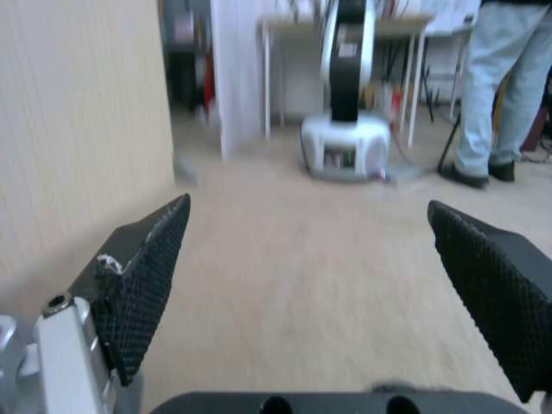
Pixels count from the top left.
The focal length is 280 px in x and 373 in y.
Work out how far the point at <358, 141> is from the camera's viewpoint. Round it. 5 feet
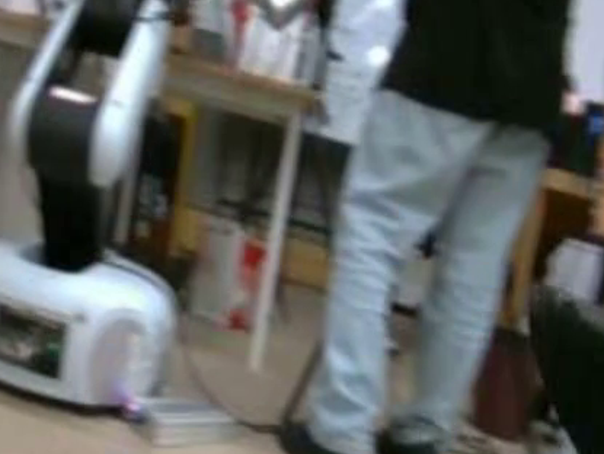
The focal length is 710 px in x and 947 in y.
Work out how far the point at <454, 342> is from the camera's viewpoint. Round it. 6 feet
